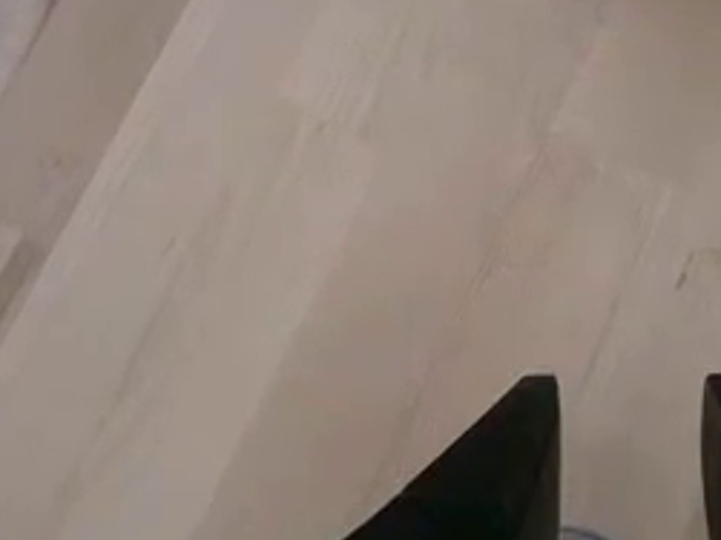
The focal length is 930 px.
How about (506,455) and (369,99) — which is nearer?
(506,455)

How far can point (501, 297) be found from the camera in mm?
298

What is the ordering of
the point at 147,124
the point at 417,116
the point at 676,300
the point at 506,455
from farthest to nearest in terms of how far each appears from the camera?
the point at 147,124 > the point at 417,116 > the point at 676,300 > the point at 506,455

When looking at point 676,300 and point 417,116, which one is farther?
point 417,116

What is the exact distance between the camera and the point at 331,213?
0.318 metres

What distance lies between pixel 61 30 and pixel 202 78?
2.25 inches

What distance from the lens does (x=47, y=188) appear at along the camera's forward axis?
0.346 metres

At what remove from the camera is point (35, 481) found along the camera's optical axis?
0.332m

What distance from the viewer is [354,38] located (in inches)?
12.77

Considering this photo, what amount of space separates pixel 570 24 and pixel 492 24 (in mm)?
26

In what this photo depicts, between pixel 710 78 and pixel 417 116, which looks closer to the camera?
pixel 710 78

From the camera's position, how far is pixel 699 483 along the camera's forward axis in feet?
0.895

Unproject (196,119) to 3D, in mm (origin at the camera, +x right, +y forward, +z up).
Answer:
(-54, 336, 52)

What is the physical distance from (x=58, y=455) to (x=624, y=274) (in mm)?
195

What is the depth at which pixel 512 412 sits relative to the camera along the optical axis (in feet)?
0.298

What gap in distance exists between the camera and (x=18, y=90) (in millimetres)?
355

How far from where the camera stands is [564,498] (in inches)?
11.16

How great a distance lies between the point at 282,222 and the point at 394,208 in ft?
0.126

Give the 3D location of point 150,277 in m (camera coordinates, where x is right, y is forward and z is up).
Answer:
(-0.068, 0.332, -0.002)

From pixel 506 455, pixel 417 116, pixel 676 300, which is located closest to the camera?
pixel 506 455

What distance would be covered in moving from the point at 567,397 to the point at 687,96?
10.6 centimetres

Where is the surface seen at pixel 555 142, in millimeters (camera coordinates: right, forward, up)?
(64, 300, 42)

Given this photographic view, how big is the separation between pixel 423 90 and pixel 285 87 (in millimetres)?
48
